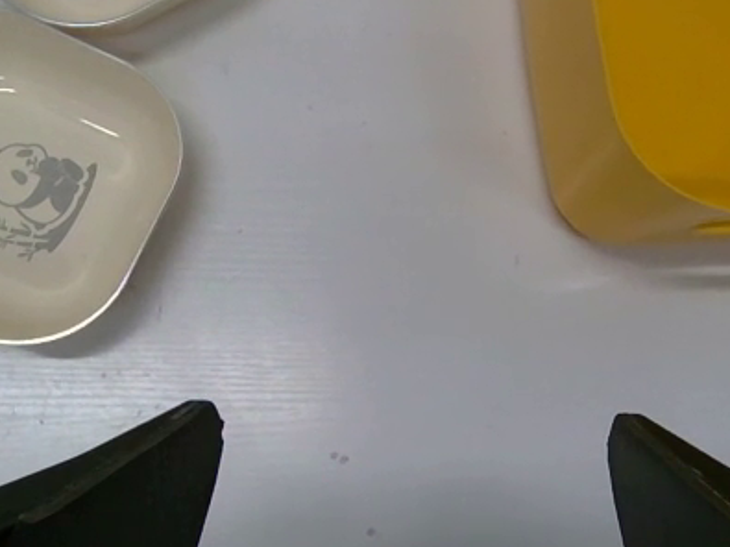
<question>From the camera, how far is the surface at (538, 76)? Give it in mm. Number only.</question>
<answer>386</answer>
<question>the surface at (679, 462) further from lens than the surface at (433, 8)
Yes or no?</question>
<answer>No</answer>
<question>camera distance: the surface at (475, 540) less than the surface at (433, 78)? Yes or no?</question>
<answer>Yes</answer>
<question>What's the camera depth reading for the surface at (631, 281)? Give it in mm. Number only.</question>
<answer>397</answer>
<question>what is distance of the surface at (241, 71) to the camera
Give it in mm. Number only.</question>
<answer>405</answer>
